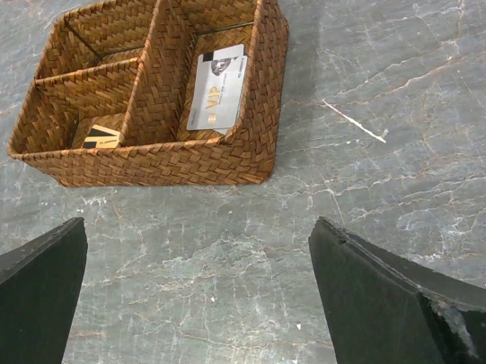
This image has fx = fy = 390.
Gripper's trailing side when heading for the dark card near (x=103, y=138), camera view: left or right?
right
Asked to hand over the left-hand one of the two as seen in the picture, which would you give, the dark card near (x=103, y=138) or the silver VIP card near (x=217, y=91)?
the dark card
